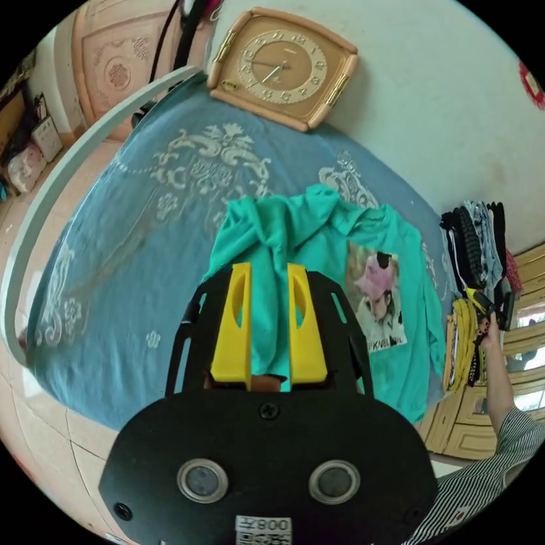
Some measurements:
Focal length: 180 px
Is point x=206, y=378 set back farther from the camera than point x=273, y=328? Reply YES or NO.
NO

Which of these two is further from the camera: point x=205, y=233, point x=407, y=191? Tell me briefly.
Point x=407, y=191, by depth.

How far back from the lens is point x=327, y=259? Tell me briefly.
Approximately 328 mm.

